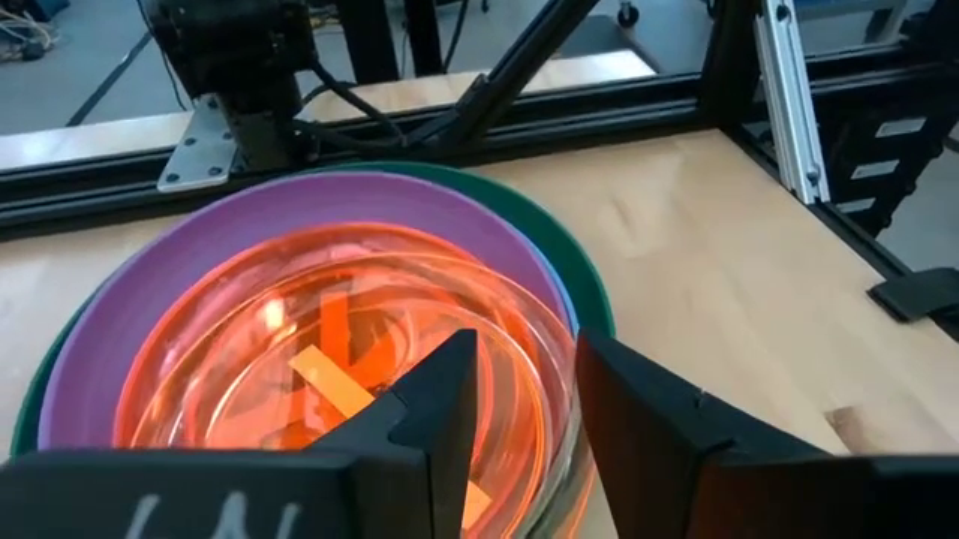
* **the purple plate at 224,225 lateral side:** Left
